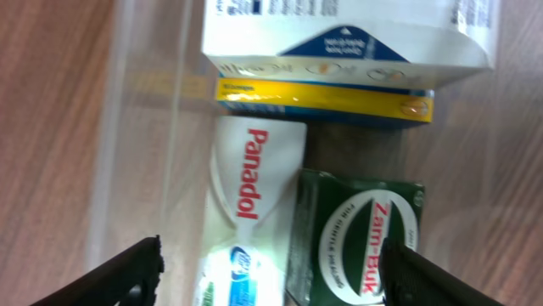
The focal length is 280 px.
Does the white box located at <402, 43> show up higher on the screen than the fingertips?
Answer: Yes.
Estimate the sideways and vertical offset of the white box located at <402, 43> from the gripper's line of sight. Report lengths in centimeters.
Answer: 4.7 centimetres right, then 6.5 centimetres up.
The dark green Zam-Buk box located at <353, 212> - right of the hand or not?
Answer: Yes.
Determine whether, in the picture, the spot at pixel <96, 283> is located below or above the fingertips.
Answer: Below.
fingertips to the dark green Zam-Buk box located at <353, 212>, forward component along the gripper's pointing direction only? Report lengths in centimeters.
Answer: Approx. 2.6 centimetres.
